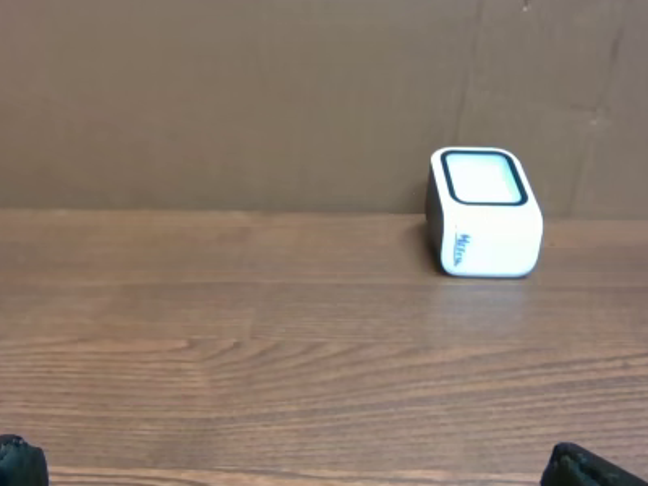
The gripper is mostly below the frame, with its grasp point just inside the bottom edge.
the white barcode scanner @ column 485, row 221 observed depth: 47 cm
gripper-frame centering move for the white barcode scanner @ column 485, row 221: right by 18 cm, down by 9 cm
